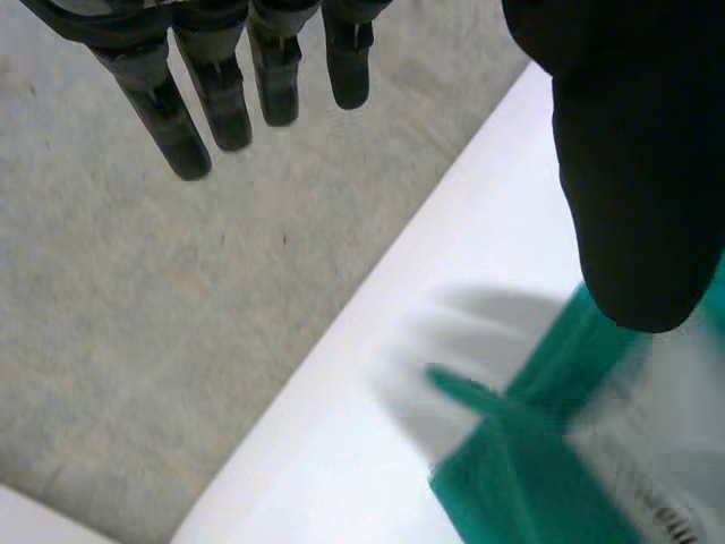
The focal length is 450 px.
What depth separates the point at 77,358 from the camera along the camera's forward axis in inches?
17.62

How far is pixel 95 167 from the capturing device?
1.441 feet

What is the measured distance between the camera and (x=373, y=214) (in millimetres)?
514

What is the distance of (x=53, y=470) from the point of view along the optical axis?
0.45 meters

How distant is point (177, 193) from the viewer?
1.510 feet

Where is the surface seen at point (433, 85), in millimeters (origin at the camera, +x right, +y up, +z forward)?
(82, 224, 521)

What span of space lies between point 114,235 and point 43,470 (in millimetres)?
250

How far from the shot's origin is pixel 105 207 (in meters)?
0.44

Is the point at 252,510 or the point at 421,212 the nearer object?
the point at 252,510

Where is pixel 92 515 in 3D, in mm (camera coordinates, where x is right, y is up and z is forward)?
(-282, -249, 459)

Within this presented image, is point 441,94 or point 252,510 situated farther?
point 441,94

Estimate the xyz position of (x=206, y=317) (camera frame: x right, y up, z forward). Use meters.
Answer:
(-0.168, -0.045, 0.476)

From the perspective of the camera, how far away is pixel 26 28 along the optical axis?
41.6 cm

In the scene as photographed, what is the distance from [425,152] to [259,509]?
1.328ft

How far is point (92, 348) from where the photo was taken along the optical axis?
450 millimetres

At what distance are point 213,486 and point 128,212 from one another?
302 millimetres

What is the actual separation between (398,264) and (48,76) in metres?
0.39

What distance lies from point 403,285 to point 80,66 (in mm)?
379

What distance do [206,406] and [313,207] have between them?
24.6 centimetres

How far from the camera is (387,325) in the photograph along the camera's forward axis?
38.6 cm

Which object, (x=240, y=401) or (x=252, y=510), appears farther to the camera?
(x=240, y=401)
